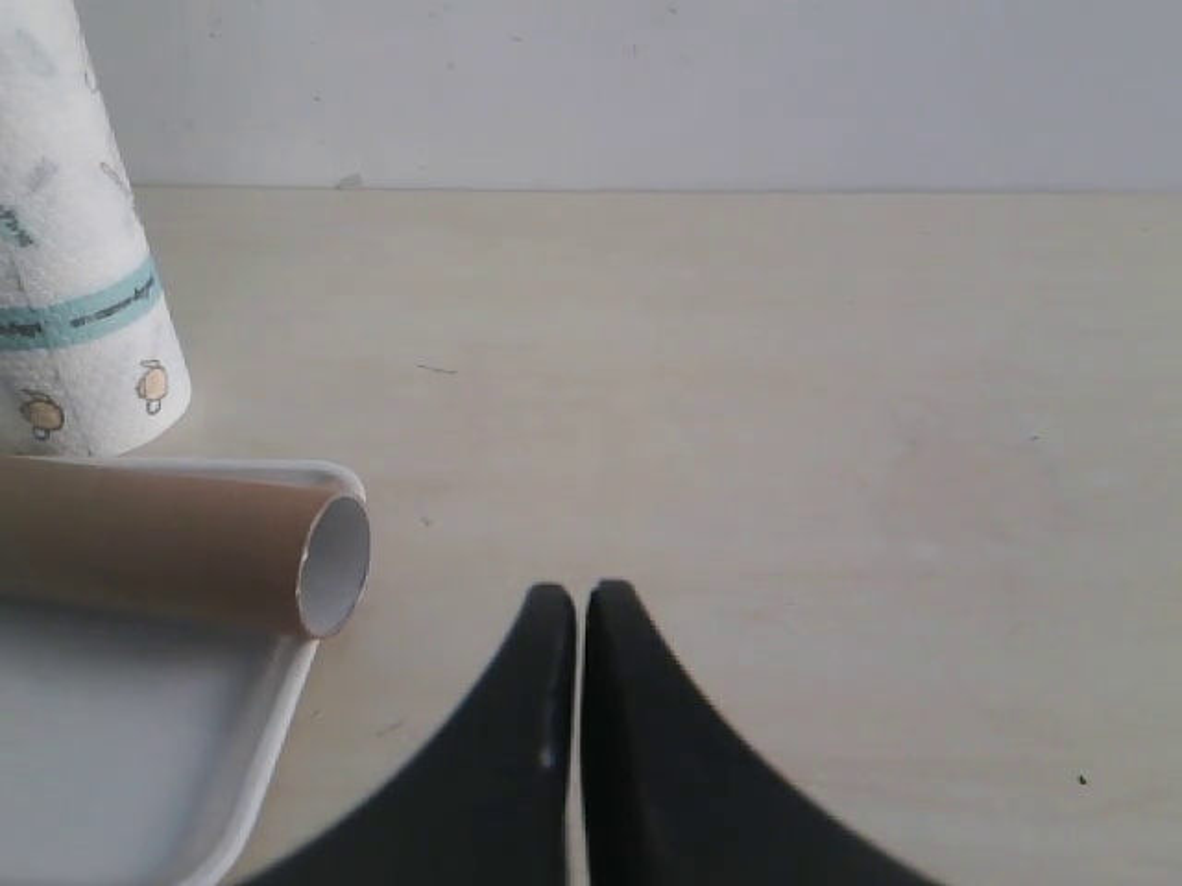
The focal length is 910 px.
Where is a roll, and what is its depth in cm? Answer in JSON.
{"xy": [93, 360], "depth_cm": 39.6}
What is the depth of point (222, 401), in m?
0.459
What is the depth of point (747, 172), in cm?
64.1
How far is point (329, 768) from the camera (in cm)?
29.3
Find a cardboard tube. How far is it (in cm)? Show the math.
Pixel: (170, 545)
Opposite edges: (174, 616), (188, 477)
Apparent size = sqrt((188 - 174)^2 + (616 - 477)^2) = 140 px
Real size ≈ 4.8 cm
Distance from the camera = focal length * real size / apparent size = 910 * 4.8 / 140 = 31.2 cm
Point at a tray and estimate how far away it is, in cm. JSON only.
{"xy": [144, 728], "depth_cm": 30.5}
